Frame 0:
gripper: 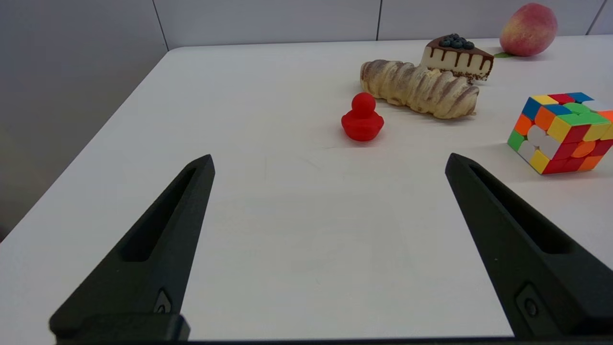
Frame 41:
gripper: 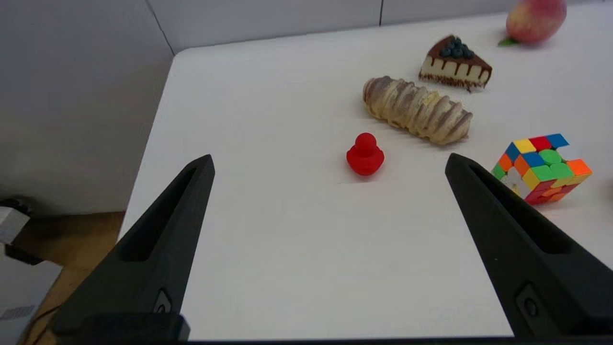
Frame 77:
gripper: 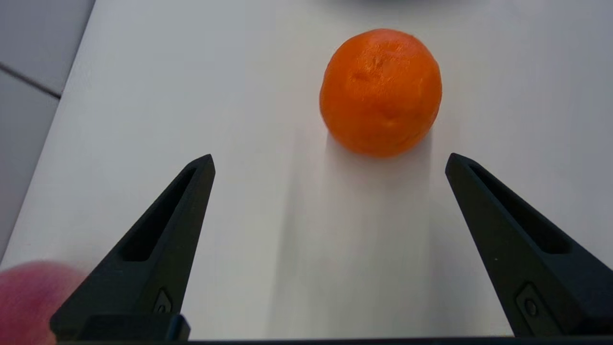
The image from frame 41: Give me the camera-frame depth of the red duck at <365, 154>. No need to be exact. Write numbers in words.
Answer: Three hundred seventy-nine millimetres
